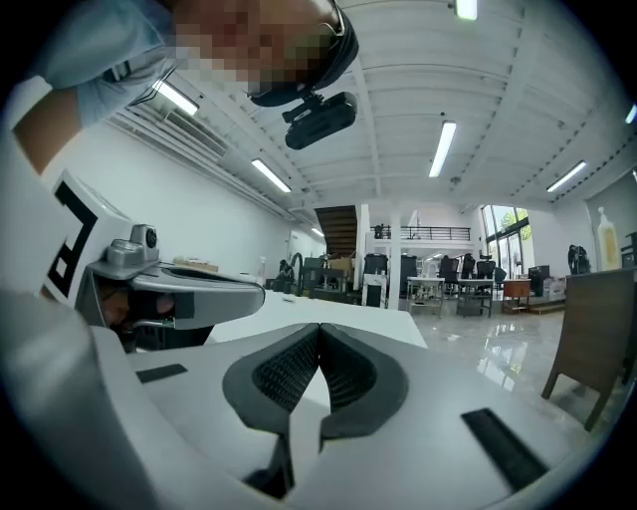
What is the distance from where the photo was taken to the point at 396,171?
275.9 cm

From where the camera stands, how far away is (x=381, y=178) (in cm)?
309.1

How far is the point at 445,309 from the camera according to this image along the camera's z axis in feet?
9.196

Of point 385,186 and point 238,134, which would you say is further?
point 385,186

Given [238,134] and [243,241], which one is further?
[243,241]

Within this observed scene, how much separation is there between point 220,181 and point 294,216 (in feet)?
8.560

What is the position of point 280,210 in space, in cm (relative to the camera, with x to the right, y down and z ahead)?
(-131.9, -128.6, 472.6)

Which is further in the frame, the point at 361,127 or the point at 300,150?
the point at 300,150

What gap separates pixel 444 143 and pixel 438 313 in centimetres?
316.2

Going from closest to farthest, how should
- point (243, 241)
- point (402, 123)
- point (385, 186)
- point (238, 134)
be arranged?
point (402, 123)
point (238, 134)
point (385, 186)
point (243, 241)

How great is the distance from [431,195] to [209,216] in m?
5.305

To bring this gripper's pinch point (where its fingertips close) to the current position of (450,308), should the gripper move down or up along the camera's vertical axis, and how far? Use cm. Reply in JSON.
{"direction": "down", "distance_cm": 130.6}

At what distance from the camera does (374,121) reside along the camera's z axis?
1732mm

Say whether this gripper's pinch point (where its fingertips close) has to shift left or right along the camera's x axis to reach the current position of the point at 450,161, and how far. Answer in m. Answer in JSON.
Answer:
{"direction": "right", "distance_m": 2.431}

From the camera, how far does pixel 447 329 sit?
5.766ft

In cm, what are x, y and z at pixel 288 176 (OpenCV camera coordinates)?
(-79.2, -177.8, 340.7)

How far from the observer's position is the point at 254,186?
154.53 inches

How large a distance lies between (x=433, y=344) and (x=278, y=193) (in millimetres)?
4813

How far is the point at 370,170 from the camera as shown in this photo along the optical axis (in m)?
2.901

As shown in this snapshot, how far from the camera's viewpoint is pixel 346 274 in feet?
10.933

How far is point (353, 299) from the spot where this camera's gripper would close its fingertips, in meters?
3.345

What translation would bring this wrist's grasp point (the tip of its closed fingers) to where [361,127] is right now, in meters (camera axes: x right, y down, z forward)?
(0.633, -1.928, 1.799)

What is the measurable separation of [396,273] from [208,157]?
457.7 cm

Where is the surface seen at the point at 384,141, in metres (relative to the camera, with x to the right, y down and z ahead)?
(1.055, -1.795, 2.083)

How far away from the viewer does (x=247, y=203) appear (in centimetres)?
400.9

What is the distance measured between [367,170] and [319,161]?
1024 mm

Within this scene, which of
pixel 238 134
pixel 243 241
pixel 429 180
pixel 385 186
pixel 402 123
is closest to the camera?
pixel 402 123
